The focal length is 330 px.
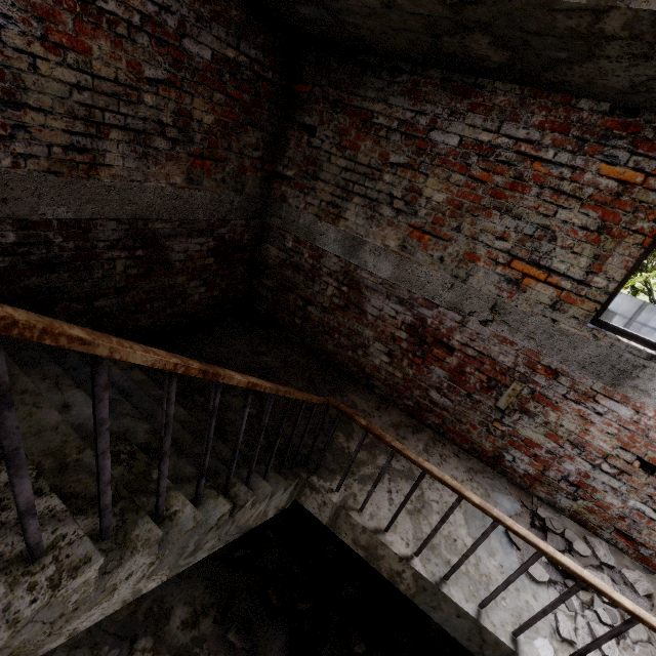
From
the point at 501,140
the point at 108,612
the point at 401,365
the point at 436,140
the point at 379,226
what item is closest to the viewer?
the point at 108,612

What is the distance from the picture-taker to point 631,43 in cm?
162

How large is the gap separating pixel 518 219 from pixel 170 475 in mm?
3230

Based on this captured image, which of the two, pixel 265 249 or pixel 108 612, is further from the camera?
pixel 265 249

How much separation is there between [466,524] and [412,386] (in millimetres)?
1425

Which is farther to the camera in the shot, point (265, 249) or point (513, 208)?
point (265, 249)

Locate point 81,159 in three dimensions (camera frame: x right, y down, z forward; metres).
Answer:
(-1.85, -1.26, 2.46)

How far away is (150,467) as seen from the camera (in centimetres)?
156

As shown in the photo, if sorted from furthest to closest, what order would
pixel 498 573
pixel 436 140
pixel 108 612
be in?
pixel 436 140
pixel 498 573
pixel 108 612

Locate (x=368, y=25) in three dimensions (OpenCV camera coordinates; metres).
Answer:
(0.30, -2.27, 2.46)

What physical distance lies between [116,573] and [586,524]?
4044 millimetres

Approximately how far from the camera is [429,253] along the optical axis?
334 centimetres

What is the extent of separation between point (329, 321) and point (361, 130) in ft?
7.04

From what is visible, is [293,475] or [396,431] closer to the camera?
[293,475]

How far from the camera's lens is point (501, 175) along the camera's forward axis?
2.85 metres

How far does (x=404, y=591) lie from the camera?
8.40ft

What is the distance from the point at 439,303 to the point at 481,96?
1829 mm

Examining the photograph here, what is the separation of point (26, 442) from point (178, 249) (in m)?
2.56

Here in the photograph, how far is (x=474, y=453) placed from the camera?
144 inches

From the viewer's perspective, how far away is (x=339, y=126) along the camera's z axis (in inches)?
137

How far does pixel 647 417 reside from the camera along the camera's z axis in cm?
275

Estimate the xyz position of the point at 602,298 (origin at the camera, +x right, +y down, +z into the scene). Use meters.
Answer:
(2.26, -0.24, 2.71)

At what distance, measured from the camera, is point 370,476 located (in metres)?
3.04
